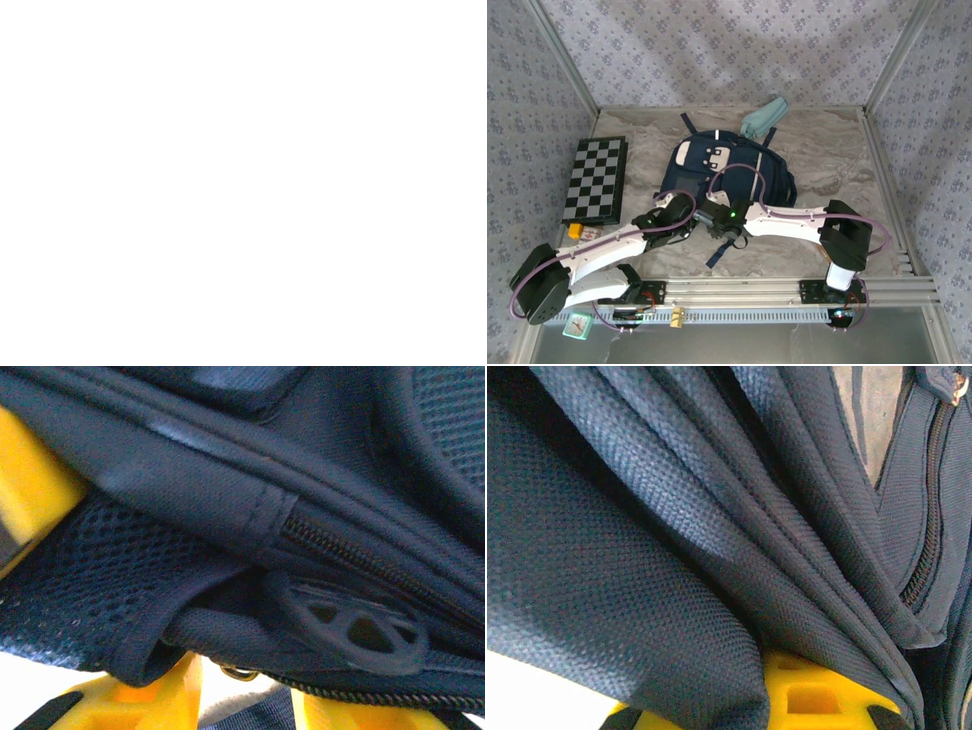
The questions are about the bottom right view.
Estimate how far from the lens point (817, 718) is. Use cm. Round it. 6
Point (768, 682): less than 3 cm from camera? no
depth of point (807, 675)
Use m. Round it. 0.07
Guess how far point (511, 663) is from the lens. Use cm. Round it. 12
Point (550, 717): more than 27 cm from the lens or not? no
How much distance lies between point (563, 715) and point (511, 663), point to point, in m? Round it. 0.03
